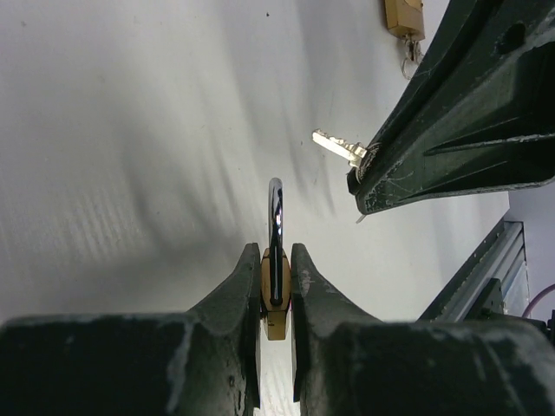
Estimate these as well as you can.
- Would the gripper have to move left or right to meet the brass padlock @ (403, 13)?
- right
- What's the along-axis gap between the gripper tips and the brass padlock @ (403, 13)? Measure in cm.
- 20.2 cm
